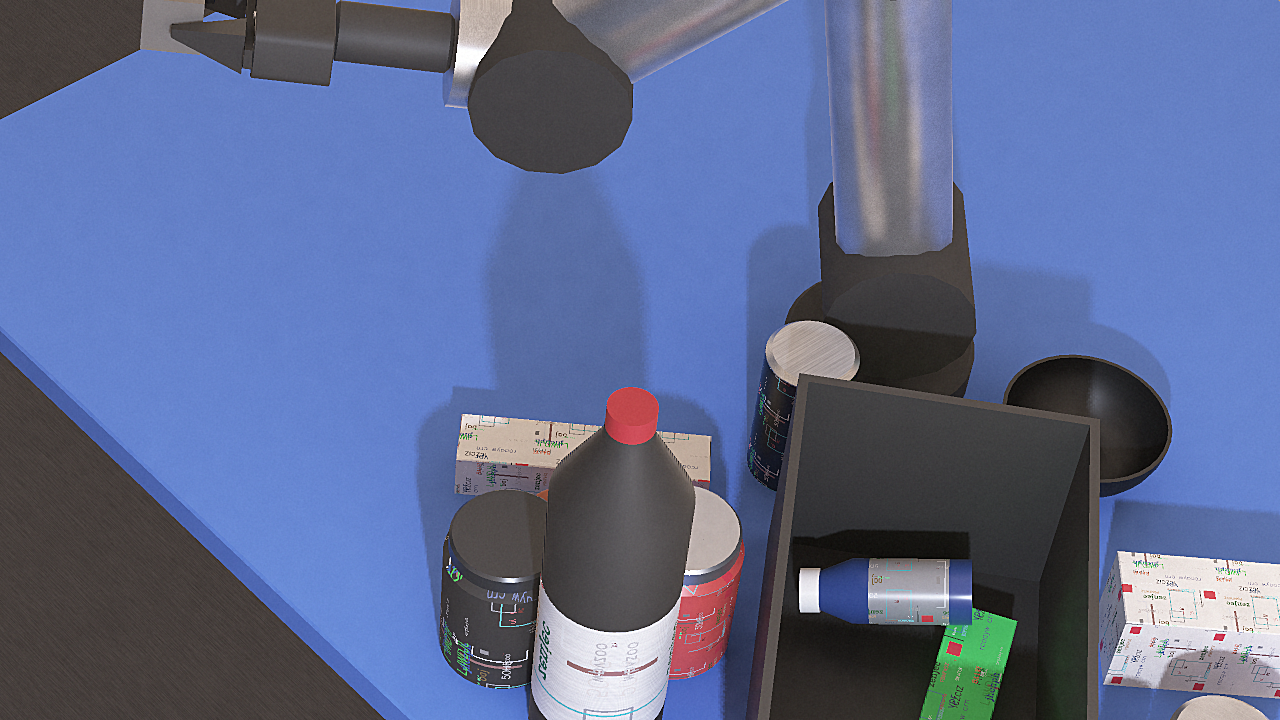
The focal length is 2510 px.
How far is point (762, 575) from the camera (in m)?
1.756
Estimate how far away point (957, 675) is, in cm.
166.1
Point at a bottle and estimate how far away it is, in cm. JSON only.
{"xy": [891, 591], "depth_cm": 166.5}
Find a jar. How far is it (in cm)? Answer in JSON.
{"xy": [493, 587], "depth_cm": 159.2}
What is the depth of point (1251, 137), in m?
2.122
